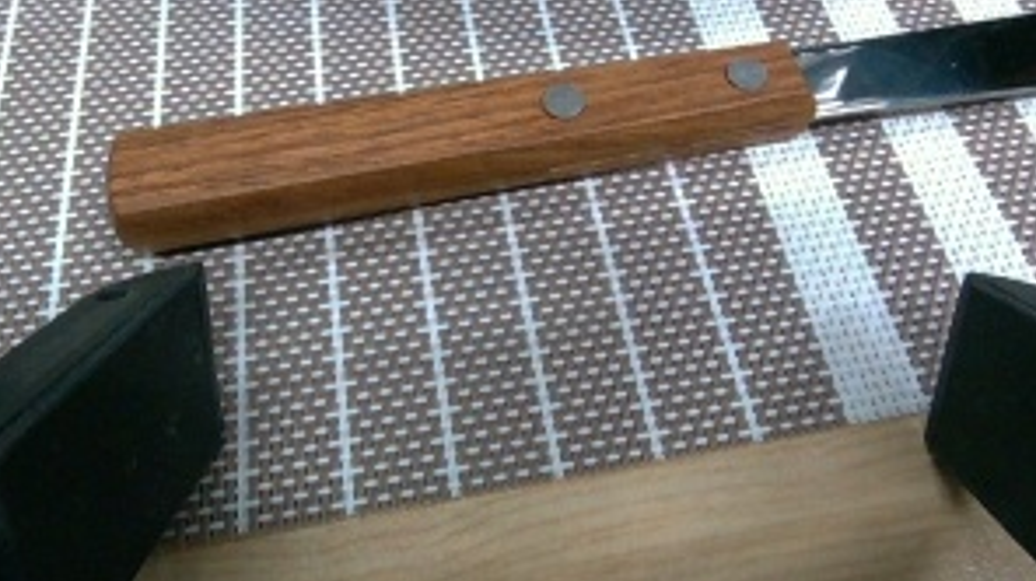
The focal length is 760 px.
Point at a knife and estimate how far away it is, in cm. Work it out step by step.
Pixel: (218, 180)
Edge pixels: (670, 57), (685, 154)
Size in pixels = √((685 − 670)² + (154 − 57)²) = 98 px
Physical size ≈ 1.4 cm
Depth = focal length × physical size / size in pixels = 760 × 1.4 / 98 = 10.9 cm
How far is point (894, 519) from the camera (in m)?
0.092
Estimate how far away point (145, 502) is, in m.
0.072
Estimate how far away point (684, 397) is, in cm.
9.8
